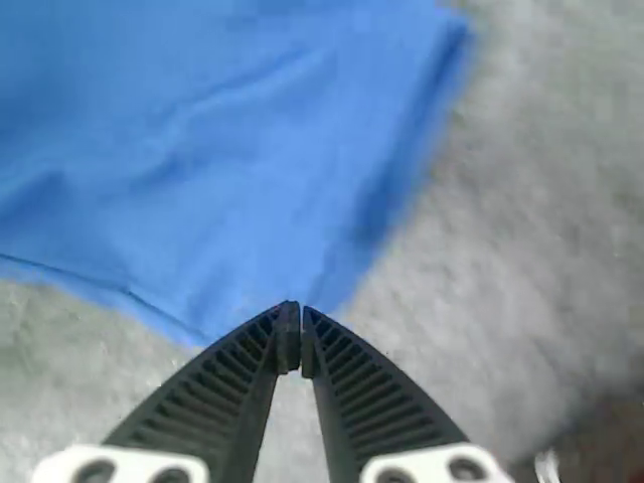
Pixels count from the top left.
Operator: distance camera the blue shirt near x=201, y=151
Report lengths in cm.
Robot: 17.9 cm or so.
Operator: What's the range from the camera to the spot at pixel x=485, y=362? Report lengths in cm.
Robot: Its depth is about 20.6 cm.
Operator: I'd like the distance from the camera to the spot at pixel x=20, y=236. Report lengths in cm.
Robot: Its depth is about 18.8 cm.
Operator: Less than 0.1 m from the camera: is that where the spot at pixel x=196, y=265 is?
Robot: No
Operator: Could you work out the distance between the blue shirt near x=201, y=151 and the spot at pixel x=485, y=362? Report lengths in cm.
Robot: Best guess: 15.3 cm.
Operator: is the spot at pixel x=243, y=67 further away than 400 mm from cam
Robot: No
